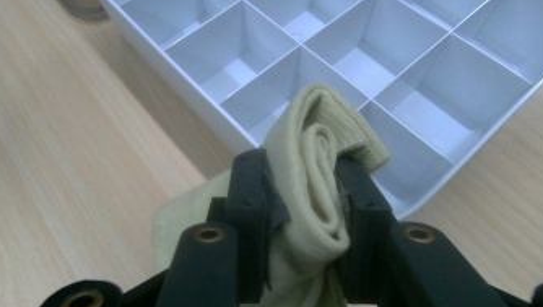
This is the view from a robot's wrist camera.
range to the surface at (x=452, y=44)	24.0 centimeters
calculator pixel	Not found
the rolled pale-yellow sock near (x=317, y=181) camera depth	8.6 centimeters
